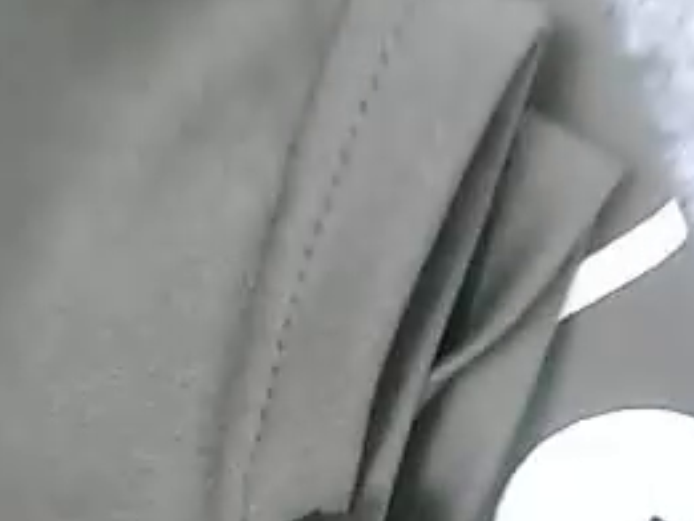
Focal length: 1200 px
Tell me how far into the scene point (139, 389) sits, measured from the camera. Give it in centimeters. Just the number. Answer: 14.1
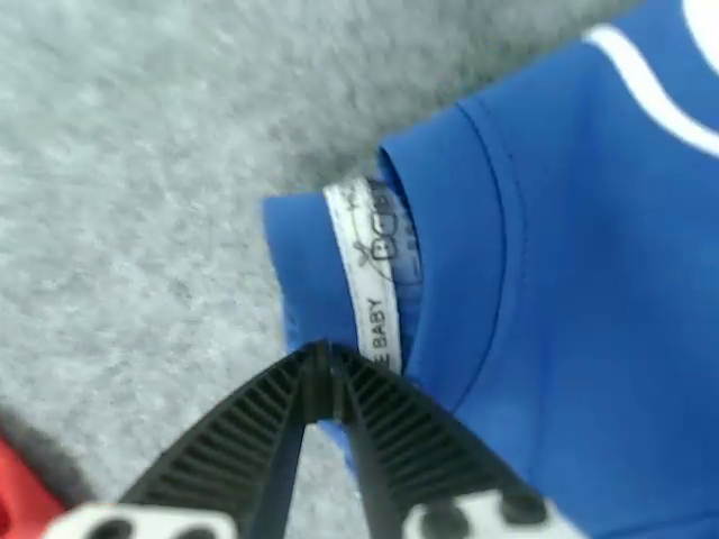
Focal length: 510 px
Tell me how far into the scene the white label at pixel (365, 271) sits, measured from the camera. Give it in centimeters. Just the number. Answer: 12.8
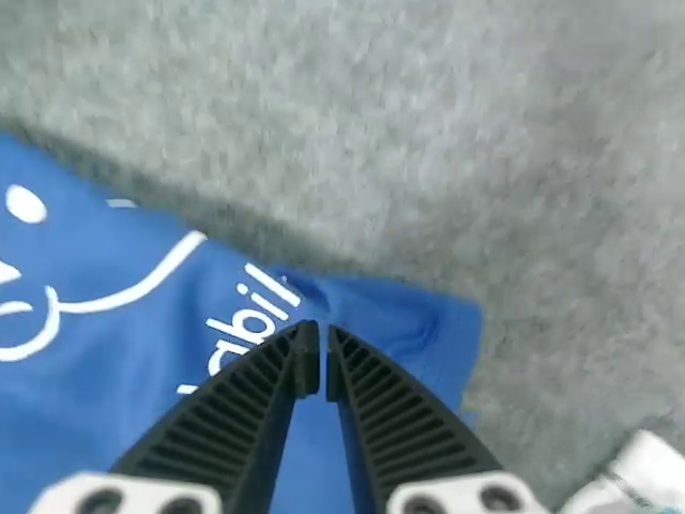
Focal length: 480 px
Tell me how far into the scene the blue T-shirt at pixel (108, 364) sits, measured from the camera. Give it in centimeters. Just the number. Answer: 15.6
